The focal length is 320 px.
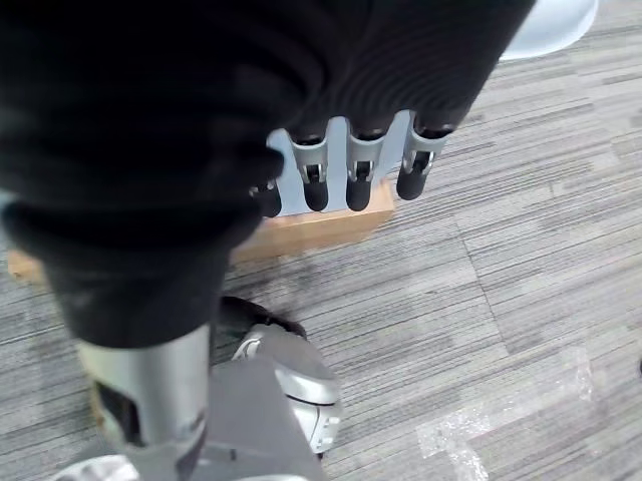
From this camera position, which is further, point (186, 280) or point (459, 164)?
point (459, 164)

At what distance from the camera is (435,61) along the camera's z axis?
6.8 centimetres

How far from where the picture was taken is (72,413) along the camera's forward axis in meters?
0.523

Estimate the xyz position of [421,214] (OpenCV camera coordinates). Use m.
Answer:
(0.234, -0.084, 0.631)

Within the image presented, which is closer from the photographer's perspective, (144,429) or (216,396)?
(144,429)

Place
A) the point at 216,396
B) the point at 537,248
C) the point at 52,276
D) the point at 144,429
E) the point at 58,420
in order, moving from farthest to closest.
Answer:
the point at 537,248 > the point at 58,420 > the point at 216,396 > the point at 144,429 > the point at 52,276

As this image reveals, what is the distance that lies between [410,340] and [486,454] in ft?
0.791

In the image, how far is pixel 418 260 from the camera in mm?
616

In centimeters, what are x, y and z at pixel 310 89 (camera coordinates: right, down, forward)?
(0.1, -3.3, 6.3)

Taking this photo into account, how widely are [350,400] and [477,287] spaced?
32.8 cm

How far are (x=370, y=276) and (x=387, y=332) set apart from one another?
0.356 feet

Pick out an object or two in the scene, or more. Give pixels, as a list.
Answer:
- grey striped floor [523, 301]

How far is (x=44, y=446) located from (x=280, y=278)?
18.47 inches

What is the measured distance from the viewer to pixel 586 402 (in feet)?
1.964

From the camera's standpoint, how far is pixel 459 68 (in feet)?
0.236

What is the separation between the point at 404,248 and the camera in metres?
0.622

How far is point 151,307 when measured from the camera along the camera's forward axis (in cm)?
5.9

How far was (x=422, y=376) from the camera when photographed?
0.587 m
